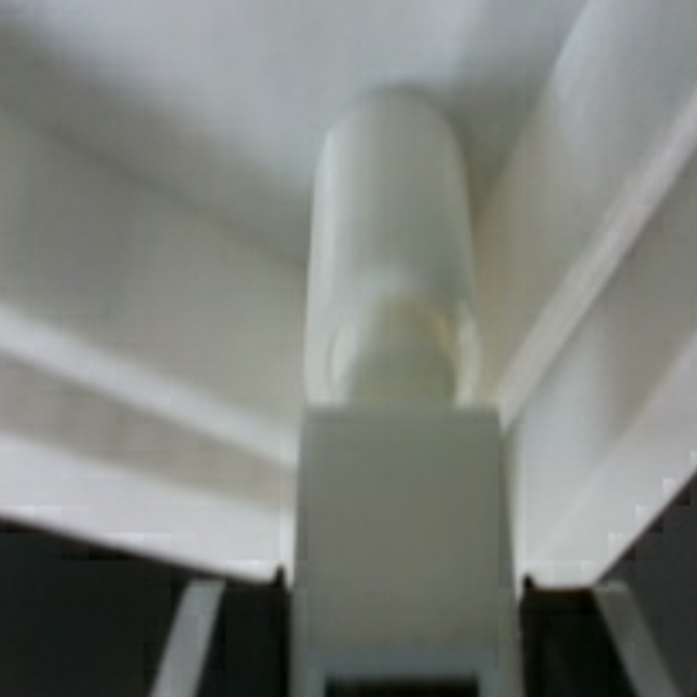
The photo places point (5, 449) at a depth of 4.6 inches.
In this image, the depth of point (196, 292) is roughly 4.4 inches.
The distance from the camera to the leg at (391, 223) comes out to 3.6 inches.
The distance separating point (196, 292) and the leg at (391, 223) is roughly 1.7 inches.
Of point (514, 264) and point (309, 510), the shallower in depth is point (309, 510).
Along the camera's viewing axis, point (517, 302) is 4.0 inches out.
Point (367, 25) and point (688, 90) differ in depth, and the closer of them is point (688, 90).
